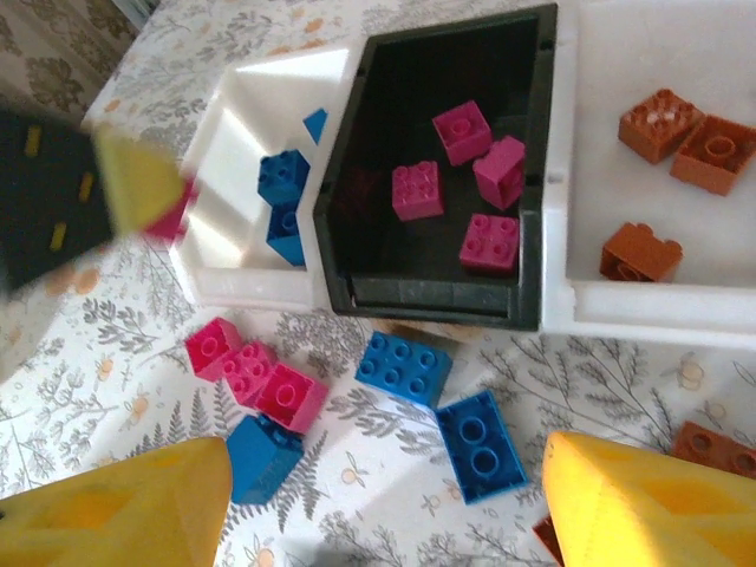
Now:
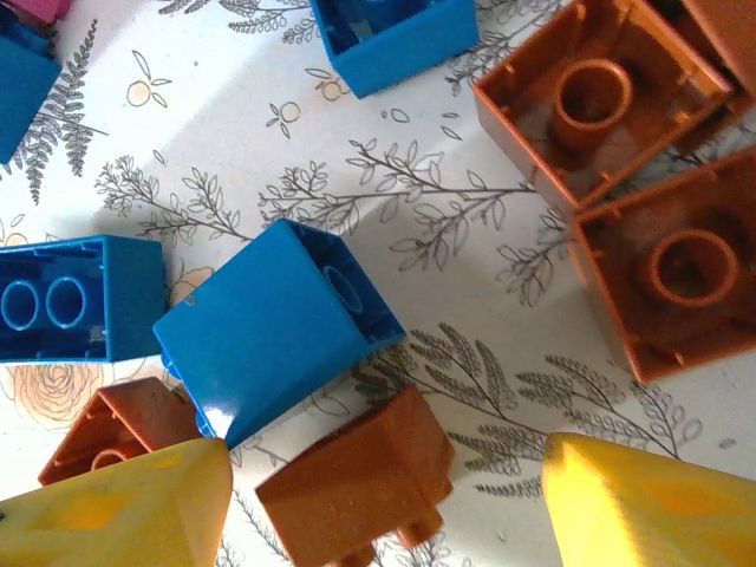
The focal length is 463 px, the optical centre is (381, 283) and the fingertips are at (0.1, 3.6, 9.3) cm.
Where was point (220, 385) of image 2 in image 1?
out of view
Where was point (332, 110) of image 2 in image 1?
[457, 503]
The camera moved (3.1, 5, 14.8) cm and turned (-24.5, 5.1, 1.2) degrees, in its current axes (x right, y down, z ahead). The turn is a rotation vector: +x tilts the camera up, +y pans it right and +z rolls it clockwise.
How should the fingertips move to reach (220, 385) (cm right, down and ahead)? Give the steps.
Same point in image 1: out of view, so can't triangulate
Estimated depth ≈ 9.2 cm
Right of the camera = (x − centre x) × depth ÷ focal length = (220 − 381) × 9.2 ÷ 463 = -3.2 cm
Down from the camera = (y − centre y) × depth ÷ focal length = (385 − 283) × 9.2 ÷ 463 = 2.0 cm
From the fingertips = (right, down, depth) − fingertips = (-3.2, 2.0, 9.2) − (0.1, 3.6, 9.3) = (-3.3, -1.6, -0.1) cm
Between the fingers? maybe
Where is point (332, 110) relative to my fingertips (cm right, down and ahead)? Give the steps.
Same point in image 1: (457, 503)
Lens distortion: small
Without the rotation = (457, 503) rotated by (24.5, -5.1, -1.2) degrees = (412, 288)
Parallax in y = 288 − 110 = 178 px
Pixels from centre = 288 − 283 = 5 px
Depth = (focal length × move down − pixels from centre × move ahead) ÷ parallax = (463 × 5 − 5 × 14.8) ÷ 178 = (2315 − 74) ÷ 178 = 2241 ÷ 178 = 12.6 cm
Right of the camera = (x − centre x) × depth ÷ focal length = (332 − 381) × 12.6 ÷ 463 = -1.3 cm
Down from the camera = (y − centre y) × depth ÷ focal length = (110 − 283) × 12.6 ÷ 463 = -4.7 cm
From the fingertips = (right, down, depth) − fingertips = (-1.3, -4.7, 12.6) − (0.1, 3.6, 9.3) = (-1.4, -8.3, 3.3) cm
Between the fingers? no
